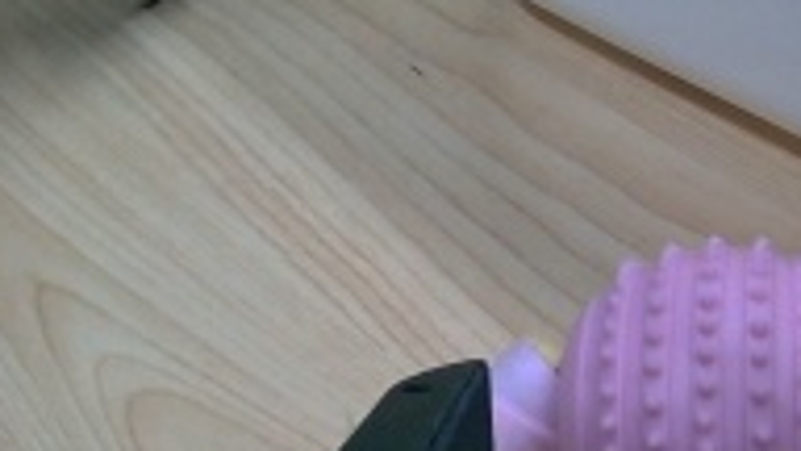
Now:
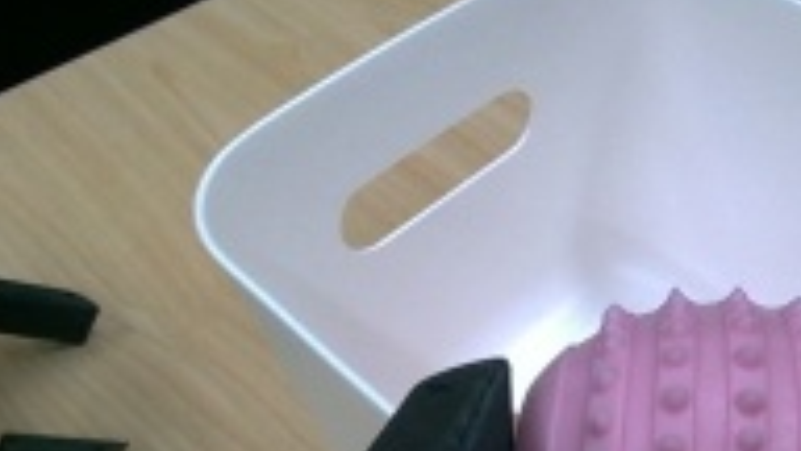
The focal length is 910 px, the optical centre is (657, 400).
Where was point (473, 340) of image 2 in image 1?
out of view
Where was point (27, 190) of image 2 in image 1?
out of view
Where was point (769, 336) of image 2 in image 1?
moved
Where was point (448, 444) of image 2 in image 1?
on the gripper
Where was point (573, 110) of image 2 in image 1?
out of view
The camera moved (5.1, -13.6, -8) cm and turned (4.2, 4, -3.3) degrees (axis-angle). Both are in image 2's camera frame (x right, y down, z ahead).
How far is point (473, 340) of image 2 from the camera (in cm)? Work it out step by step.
Match in image 1: out of view, so can't triangulate
Depth by eye: about 35.9 cm
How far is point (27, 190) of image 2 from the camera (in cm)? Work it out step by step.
Match in image 1: out of view, so can't triangulate
Depth by eye: about 42.9 cm
